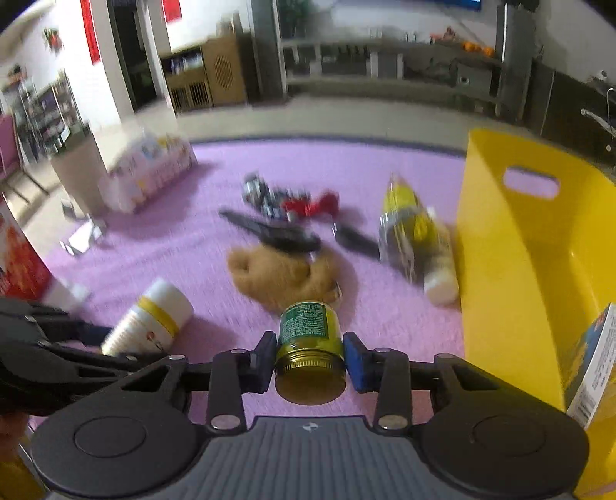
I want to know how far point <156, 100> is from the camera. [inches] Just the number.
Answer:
120.0
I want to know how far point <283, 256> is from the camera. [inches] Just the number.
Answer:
9.5
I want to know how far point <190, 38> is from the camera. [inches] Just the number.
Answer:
72.5
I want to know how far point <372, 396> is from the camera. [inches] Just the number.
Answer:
7.3
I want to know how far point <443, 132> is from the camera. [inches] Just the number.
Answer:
56.5
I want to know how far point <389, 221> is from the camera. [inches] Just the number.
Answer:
8.3
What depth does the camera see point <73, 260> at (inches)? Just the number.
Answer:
12.4
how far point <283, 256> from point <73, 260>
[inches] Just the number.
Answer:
13.3
